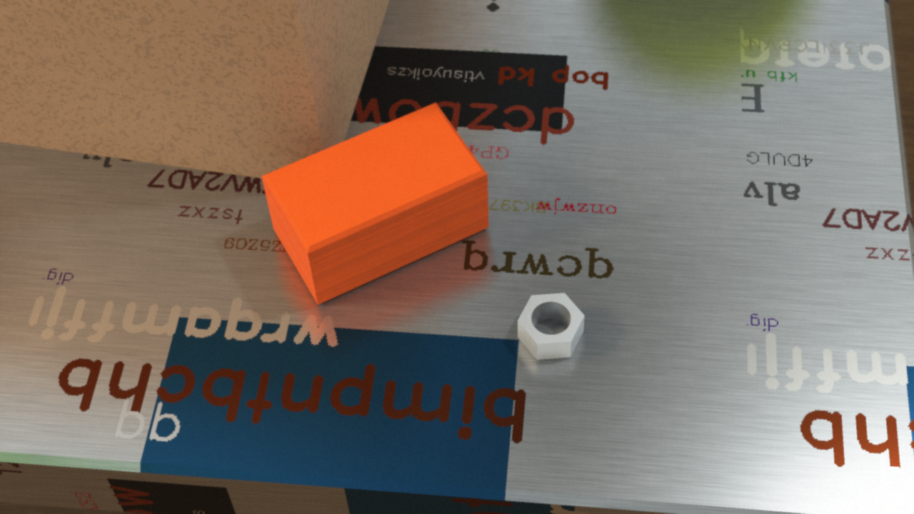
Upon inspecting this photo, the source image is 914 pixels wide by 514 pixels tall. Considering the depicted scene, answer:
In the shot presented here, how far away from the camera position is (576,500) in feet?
1.201

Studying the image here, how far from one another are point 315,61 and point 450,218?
5.8 cm

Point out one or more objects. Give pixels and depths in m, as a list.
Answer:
- nut [553, 310]: 0.395 m

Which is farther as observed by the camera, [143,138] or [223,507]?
[143,138]

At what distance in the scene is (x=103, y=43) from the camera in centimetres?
39.5

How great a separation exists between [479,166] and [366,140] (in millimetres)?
34

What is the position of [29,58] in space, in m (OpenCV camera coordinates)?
(-0.123, -0.057, 0.407)

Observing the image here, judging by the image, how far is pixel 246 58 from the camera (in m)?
0.388

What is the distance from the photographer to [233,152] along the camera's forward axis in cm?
42.4

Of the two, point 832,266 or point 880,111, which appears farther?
point 880,111

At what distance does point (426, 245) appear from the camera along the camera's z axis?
40.7cm

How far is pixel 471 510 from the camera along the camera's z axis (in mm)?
374

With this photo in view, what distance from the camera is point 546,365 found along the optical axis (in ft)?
1.276

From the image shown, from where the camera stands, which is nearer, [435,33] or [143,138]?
[143,138]

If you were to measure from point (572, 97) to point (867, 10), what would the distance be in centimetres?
10.5

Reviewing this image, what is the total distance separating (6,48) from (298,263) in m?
0.104

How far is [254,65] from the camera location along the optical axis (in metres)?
0.389

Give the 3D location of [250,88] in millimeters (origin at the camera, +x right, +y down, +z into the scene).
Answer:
(-58, -47, 398)
